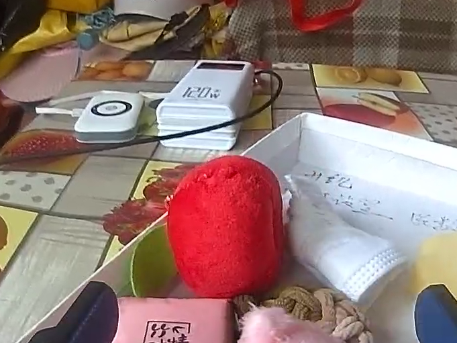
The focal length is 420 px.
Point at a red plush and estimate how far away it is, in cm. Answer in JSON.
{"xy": [224, 212], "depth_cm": 16.6}
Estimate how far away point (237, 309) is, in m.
0.17
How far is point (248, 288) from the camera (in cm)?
17.1
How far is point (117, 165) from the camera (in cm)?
32.0
